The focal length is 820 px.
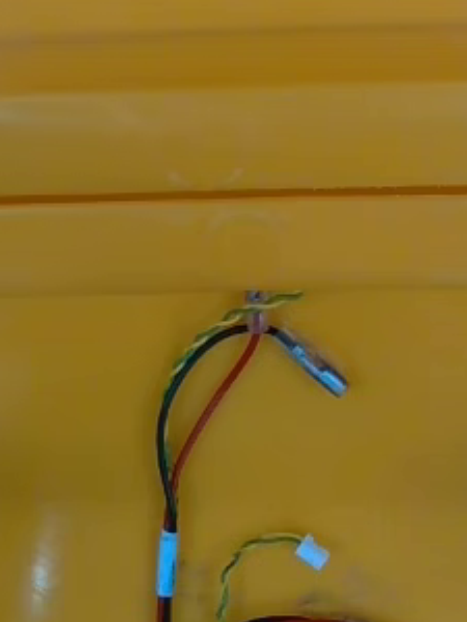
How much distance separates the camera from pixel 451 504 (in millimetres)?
211

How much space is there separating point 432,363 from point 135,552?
9.6 centimetres

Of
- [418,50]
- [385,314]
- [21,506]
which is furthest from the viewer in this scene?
[21,506]

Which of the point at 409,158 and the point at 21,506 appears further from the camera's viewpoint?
the point at 21,506

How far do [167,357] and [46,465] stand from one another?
0.046m

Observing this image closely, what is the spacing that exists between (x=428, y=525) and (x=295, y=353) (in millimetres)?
62

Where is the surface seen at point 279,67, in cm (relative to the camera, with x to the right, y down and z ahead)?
(0.8, -4.2, 14.4)

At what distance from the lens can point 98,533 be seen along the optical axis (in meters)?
0.221

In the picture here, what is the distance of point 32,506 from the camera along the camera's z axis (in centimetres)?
21.9

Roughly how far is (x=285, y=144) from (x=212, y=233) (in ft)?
0.056

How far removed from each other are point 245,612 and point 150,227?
0.468 feet

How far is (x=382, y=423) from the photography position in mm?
203

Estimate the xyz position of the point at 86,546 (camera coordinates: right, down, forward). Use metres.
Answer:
(-0.041, 0.065, 0.223)

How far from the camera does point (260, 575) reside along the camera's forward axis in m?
0.222

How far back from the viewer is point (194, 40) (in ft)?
0.569

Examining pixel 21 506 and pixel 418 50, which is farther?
pixel 21 506

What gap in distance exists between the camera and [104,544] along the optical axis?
222 mm

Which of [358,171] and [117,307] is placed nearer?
[358,171]

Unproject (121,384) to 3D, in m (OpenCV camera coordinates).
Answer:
(-0.028, 0.019, 0.205)

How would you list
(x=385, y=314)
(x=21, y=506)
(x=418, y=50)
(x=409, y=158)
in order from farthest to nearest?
(x=21, y=506) > (x=385, y=314) > (x=418, y=50) > (x=409, y=158)

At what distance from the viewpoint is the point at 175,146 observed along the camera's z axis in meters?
0.121

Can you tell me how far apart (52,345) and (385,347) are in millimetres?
81

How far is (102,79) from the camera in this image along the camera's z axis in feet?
0.445
